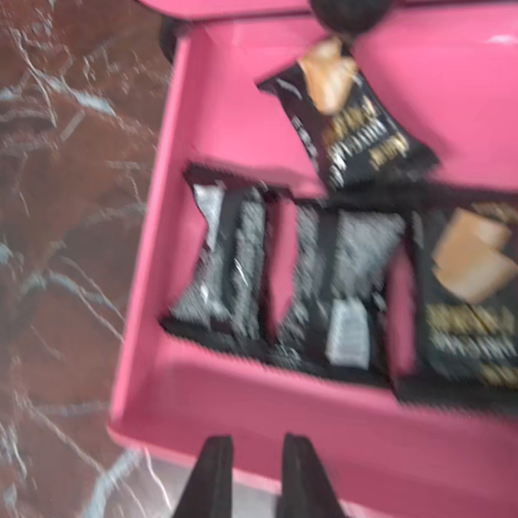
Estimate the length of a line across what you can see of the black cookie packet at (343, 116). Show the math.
Actual size ≈ 6.4 cm
Opposite edges: (302, 57), (388, 181)
Apparent size = √((388 - 302)² + (181 - 57)²) = 151 px
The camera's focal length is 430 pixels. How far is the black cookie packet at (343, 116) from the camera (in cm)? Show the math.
Distance from the camera = focal length · actual size / apparent size = 430 · 6.4 / 151 = 18.2 cm
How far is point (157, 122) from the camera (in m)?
0.257
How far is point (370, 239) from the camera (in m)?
0.166
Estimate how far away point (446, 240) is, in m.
0.174
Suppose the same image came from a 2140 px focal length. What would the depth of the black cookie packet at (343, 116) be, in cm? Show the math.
Distance from the camera = focal length · actual size / apparent size = 2140 · 6.4 / 151 = 90.7 cm
